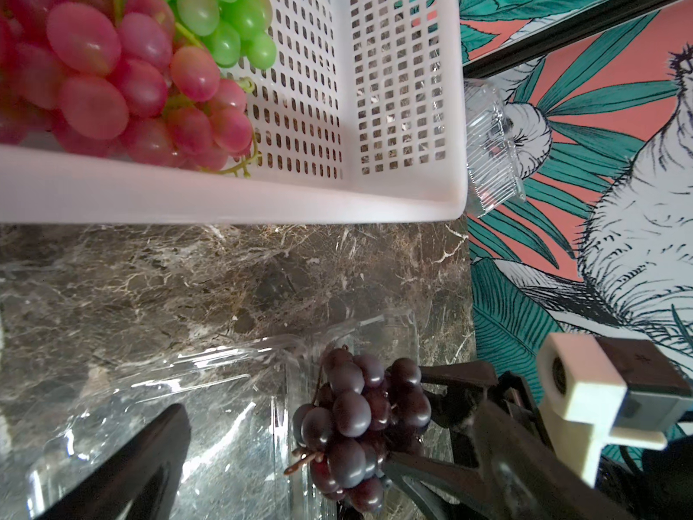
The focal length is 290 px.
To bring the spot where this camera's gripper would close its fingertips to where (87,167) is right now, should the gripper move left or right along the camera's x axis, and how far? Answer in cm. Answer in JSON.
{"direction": "left", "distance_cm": 5.2}

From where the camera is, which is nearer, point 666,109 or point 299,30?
point 299,30

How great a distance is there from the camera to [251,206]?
0.303 ft

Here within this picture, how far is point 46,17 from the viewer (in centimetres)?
8.4

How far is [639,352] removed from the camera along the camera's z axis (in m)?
0.130

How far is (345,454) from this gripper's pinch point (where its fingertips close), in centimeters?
7.9

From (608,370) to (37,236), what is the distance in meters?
0.253

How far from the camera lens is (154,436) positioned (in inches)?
3.03

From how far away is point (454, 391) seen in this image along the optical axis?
218 mm

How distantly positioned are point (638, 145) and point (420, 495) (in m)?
0.613

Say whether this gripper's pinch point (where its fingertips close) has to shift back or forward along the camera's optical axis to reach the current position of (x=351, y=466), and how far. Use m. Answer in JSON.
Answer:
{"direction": "forward", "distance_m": 0.059}

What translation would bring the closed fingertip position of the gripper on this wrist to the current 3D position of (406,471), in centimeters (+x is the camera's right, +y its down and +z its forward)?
(3.8, 5.9, 6.7)

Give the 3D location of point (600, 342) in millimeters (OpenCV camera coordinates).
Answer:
(114, 35, 139)

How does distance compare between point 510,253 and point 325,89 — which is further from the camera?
point 510,253

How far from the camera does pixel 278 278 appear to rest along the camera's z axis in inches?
8.97

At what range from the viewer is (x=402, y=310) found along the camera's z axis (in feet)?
1.245

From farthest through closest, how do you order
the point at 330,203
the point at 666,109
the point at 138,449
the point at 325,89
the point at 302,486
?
the point at 666,109 > the point at 325,89 > the point at 302,486 > the point at 330,203 > the point at 138,449

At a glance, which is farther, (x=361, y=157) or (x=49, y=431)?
(x=361, y=157)

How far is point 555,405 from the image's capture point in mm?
152

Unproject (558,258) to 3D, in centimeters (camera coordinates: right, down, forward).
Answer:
(39.7, -0.3, 57.6)

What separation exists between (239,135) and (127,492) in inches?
4.98

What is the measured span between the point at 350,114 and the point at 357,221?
0.642 feet

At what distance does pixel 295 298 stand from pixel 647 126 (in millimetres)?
617

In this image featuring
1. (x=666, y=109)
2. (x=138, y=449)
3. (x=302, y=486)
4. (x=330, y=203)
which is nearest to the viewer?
(x=138, y=449)

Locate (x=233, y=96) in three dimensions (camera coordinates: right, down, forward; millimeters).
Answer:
(-55, -74, 136)

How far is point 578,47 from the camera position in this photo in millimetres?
527

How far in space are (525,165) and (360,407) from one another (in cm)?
60.5
